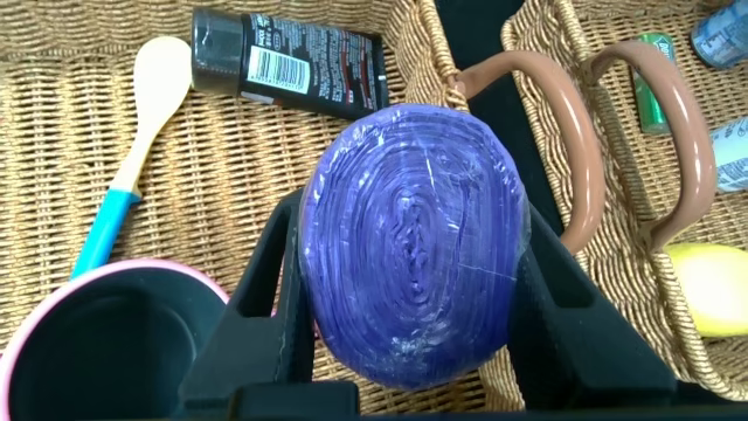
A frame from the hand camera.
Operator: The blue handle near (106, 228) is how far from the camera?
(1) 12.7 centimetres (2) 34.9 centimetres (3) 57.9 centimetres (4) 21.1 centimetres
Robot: 4
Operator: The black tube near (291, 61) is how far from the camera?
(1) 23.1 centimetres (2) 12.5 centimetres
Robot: 1
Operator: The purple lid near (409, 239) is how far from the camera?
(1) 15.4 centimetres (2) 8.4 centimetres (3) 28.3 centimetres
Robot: 2
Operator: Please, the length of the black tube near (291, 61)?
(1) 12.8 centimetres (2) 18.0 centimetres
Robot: 1
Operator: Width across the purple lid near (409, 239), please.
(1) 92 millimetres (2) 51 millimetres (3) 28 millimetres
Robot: 2
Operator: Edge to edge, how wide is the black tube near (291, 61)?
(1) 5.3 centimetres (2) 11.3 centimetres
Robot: 1
